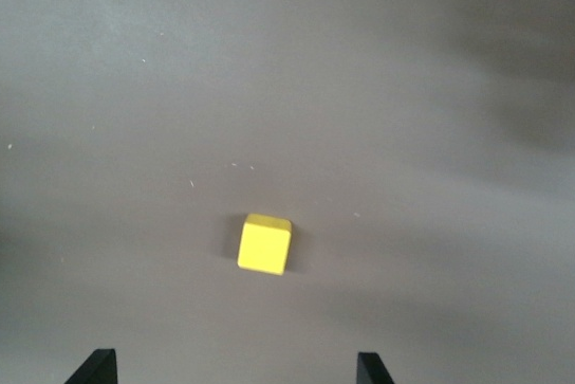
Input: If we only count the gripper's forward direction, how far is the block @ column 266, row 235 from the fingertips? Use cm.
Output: 27 cm
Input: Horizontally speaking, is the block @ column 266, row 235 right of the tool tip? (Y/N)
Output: Y
